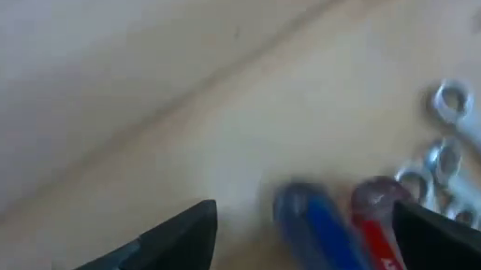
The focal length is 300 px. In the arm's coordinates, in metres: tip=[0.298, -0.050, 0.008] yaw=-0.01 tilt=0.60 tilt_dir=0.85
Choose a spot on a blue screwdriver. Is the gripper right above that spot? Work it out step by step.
Blue screwdriver: at (325, 253)
Going straight down, the gripper lands at: (300, 211)
Error right in the image ~ 0.008 m
Error up in the image ~ -0.016 m
Image right, in the arm's axes = (cos(yaw), sin(yaw)) = (cos(-0.01), sin(-0.01)) = (1.000, -0.010)
Image up, in the arm's axes = (-sin(yaw), cos(yaw)) = (0.010, 1.000)
Move = error right * image right + error up * image up = 0.008 * (1.000, -0.010) + (-0.016) * (0.010, 1.000) = (0.008, -0.016) m
Goal = tip + move = (0.298, -0.050) + (0.008, -0.016) = (0.306, -0.066) m
Distance to move = sqrt(0.008**2 + (-0.016)**2) = 0.018 m
Lined up (within 0.02 m)? 0.018 < 0.02, so yes
